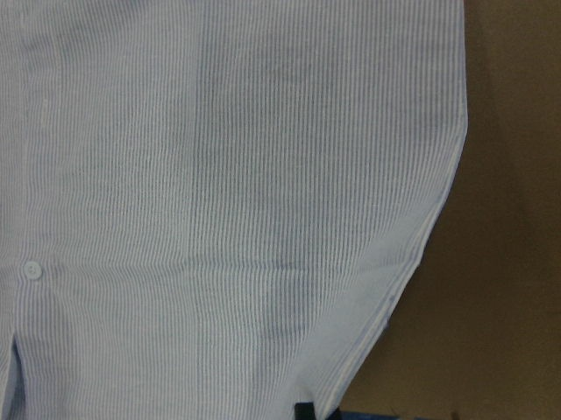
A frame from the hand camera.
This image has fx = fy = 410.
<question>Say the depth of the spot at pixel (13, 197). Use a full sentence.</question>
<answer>The spot at pixel (13, 197) is at a depth of 0.274 metres.</answer>
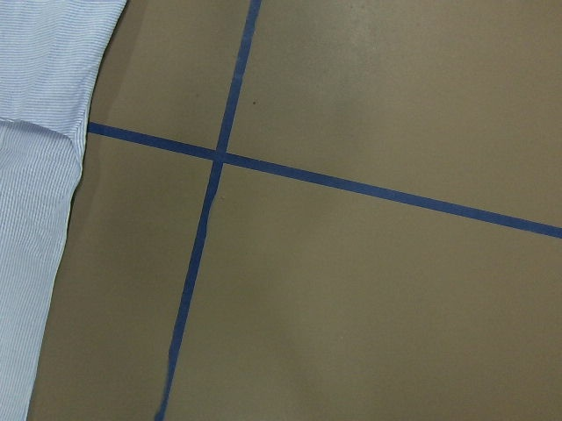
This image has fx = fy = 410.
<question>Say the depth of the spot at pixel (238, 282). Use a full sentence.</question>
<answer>The spot at pixel (238, 282) is at a depth of 0.386 metres.</answer>
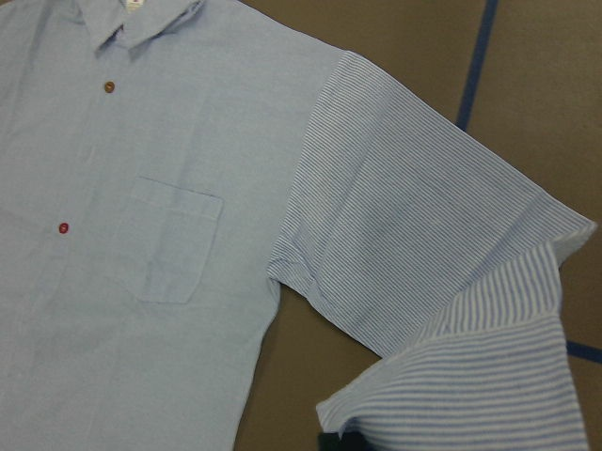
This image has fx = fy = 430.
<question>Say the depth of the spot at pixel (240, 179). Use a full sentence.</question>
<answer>The spot at pixel (240, 179) is at a depth of 0.416 metres.</answer>
